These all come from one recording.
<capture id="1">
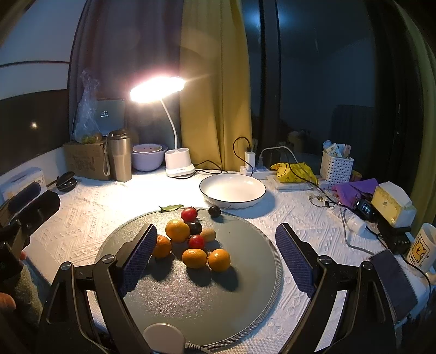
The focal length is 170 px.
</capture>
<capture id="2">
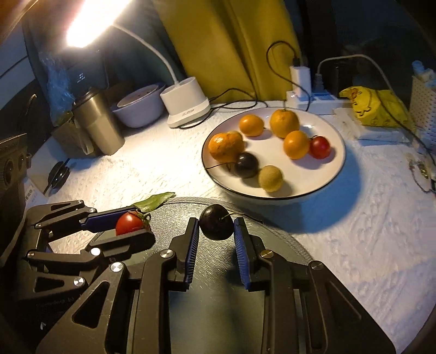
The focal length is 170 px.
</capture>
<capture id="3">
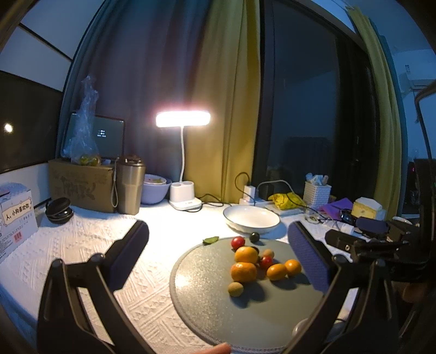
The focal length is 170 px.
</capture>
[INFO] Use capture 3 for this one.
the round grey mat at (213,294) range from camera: 8.3 inches
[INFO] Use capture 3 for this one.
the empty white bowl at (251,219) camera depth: 20.4 inches
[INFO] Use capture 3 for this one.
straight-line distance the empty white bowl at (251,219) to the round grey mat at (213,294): 13.1 inches
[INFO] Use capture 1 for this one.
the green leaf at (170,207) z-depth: 15.3 inches
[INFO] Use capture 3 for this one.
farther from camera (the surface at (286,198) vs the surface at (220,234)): the surface at (286,198)
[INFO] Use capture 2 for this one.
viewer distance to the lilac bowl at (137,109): 13.2 inches
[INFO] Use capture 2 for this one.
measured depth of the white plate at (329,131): 7.1 inches
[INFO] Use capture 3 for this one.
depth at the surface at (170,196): 23.1 inches
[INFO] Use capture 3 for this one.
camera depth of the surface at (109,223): 14.0 inches
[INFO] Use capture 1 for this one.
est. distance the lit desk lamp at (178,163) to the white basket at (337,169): 21.7 inches
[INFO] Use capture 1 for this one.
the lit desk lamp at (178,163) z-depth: 23.6 inches
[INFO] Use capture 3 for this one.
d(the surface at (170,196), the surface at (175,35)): 25.4 inches
